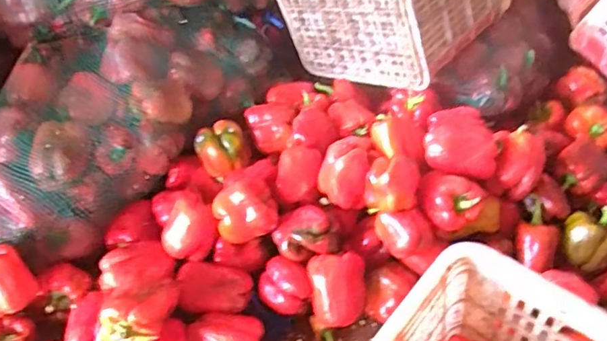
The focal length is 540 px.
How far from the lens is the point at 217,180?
104.4 centimetres

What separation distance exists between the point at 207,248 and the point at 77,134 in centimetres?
30.8

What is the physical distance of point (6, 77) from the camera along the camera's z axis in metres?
1.136

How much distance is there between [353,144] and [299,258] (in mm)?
214

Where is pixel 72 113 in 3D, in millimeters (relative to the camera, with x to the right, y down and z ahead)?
(-412, -103, 975)

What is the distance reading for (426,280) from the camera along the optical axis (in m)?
0.558

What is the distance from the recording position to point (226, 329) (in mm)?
839

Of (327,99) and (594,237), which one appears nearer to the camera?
(594,237)

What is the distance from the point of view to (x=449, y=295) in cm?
62.3

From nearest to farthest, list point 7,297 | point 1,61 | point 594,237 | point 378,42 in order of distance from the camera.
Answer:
1. point 7,297
2. point 594,237
3. point 378,42
4. point 1,61

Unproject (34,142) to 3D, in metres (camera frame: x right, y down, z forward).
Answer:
(-0.445, -0.046, 0.910)

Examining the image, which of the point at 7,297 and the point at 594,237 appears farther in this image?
the point at 594,237

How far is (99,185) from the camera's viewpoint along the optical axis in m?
0.964

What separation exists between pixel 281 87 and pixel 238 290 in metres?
0.460

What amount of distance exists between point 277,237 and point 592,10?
809mm

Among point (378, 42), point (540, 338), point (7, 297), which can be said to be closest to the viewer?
point (540, 338)

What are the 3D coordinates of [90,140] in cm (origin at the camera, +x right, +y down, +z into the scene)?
(-37.2, -5.4, 95.7)

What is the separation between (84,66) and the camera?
1128 millimetres

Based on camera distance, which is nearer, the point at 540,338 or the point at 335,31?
the point at 540,338

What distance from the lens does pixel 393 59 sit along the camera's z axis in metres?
1.020

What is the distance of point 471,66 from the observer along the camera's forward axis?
1.120m

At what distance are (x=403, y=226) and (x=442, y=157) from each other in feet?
0.454

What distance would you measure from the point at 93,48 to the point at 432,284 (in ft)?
2.905
